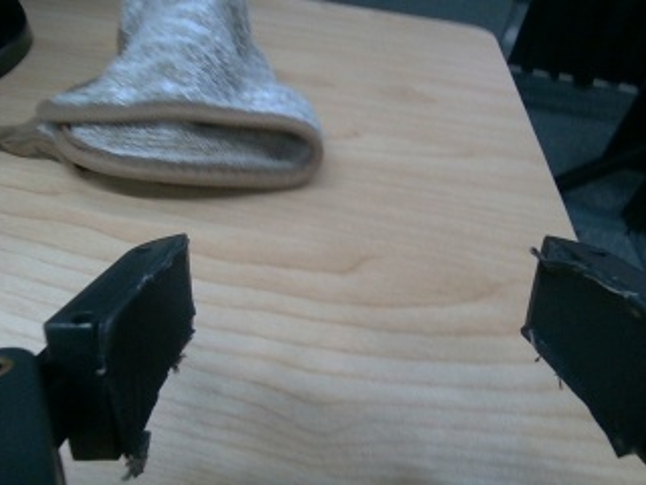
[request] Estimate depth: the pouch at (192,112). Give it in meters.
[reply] Around 0.17 meters
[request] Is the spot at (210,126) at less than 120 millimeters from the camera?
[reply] No
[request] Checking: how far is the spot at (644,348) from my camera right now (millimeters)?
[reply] Around 67 millimeters
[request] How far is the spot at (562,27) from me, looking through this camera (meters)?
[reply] Around 1.80 meters
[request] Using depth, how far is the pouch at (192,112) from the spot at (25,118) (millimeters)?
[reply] Around 120 millimeters
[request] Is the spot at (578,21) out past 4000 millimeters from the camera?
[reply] No
